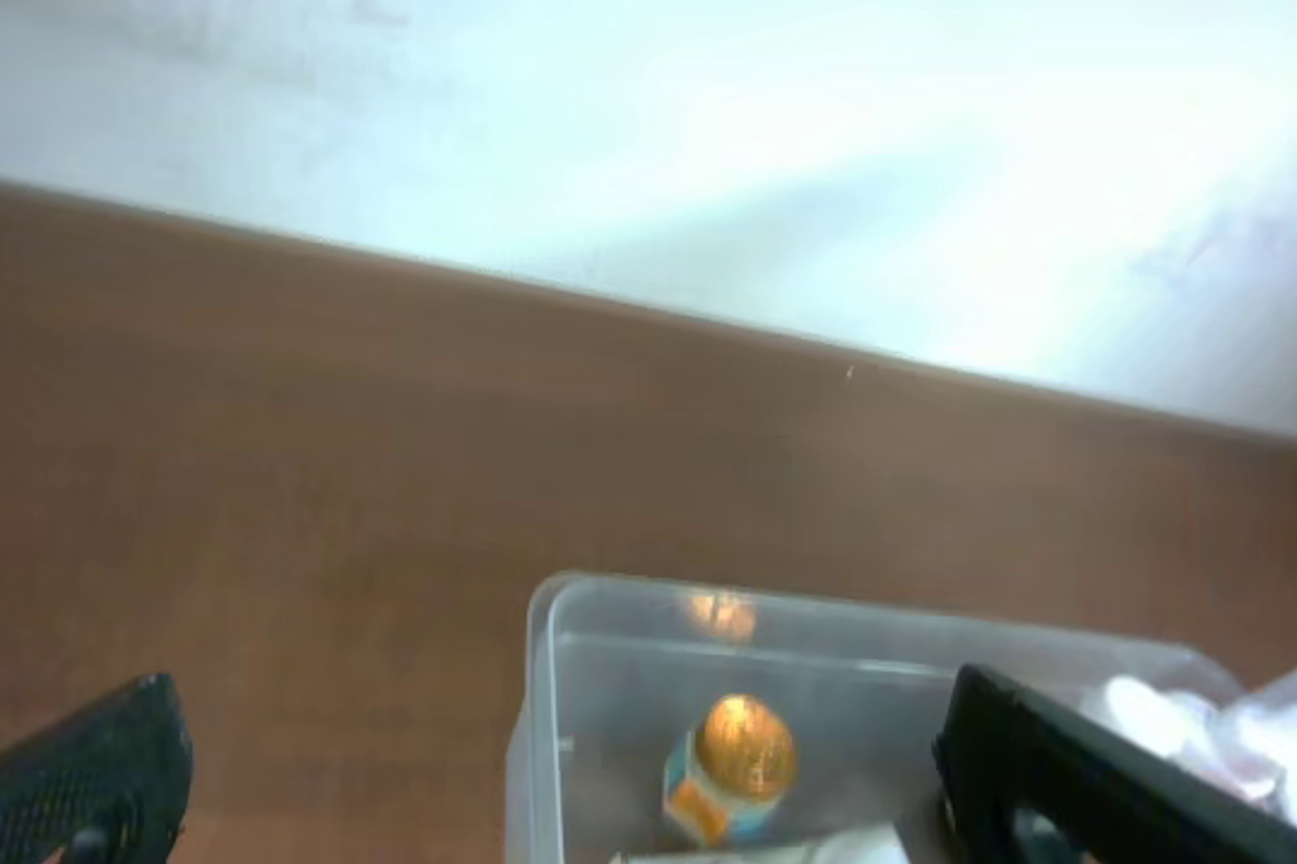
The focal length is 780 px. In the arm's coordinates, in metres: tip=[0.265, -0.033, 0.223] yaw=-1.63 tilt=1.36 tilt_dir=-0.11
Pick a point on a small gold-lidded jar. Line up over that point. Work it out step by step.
Small gold-lidded jar: at (732, 761)
Spot straight below the gripper: below the image
Offset right in the image ≈ 0.111 m
Offset up in the image ≈ 0.103 m
Image right, in the arm's axes = (cos(yaw), sin(yaw)) = (cos(-1.63), sin(-1.63)) = (-0.059, -0.998)
Image up, in the arm's axes = (-sin(yaw), cos(yaw)) = (0.998, -0.059)
Move = offset right * image right + offset up * image up = 0.111 * (-0.059, -0.998) + 0.103 * (0.998, -0.059) = (0.096, -0.117) m
Goal = tip + move = (0.265, -0.033) + (0.096, -0.117) = (0.361, -0.150) m
Distance to move = sqrt(0.096^2 + (-0.117)^2) = 0.151 m
Lined up already (within 0.02 m)? 0.151 >= 0.02, so no
